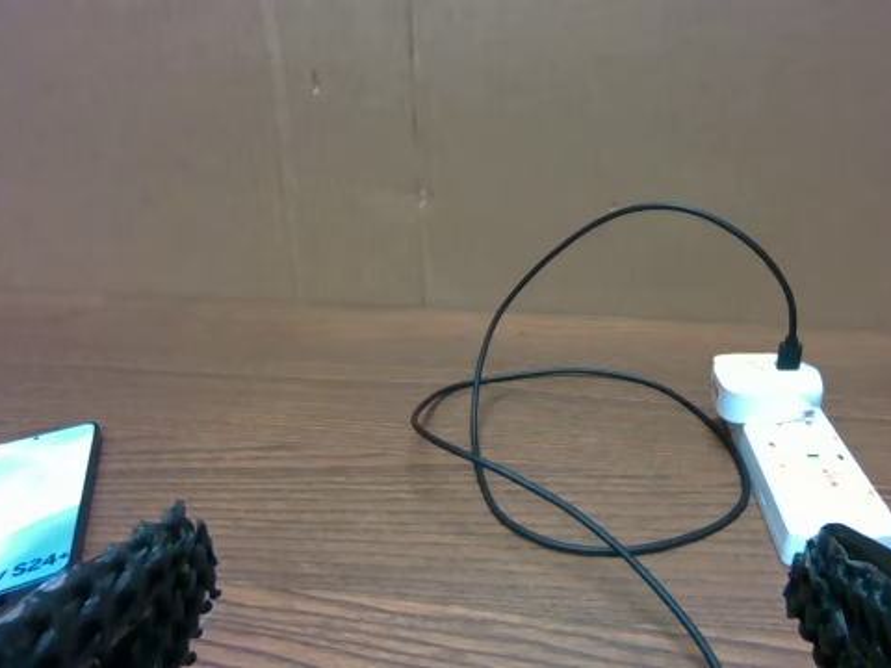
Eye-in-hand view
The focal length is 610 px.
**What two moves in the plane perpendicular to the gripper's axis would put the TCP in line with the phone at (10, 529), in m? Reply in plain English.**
The alignment correction needed for the phone at (10, 529) in the end effector's frame is 0.292 m to the left and 0.175 m down.

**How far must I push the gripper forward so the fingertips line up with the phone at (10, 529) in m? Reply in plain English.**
The along-axis distance from the fingertips to the phone at (10, 529) works out to 0.190 m.

